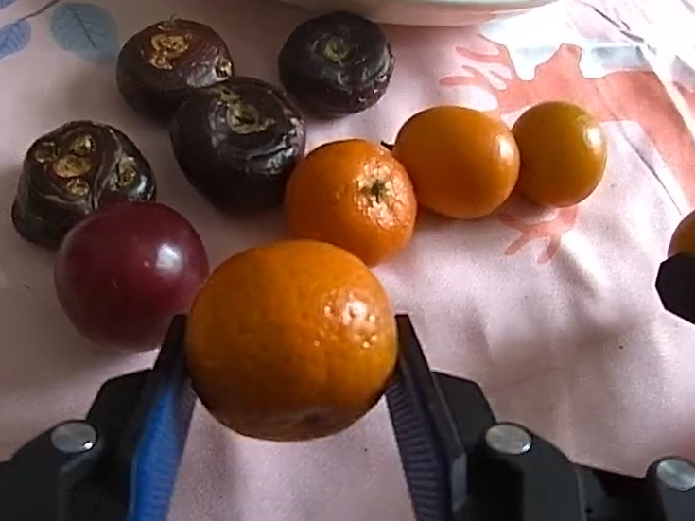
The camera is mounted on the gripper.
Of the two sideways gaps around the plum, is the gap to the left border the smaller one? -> yes
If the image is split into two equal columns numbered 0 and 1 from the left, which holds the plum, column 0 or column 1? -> column 0
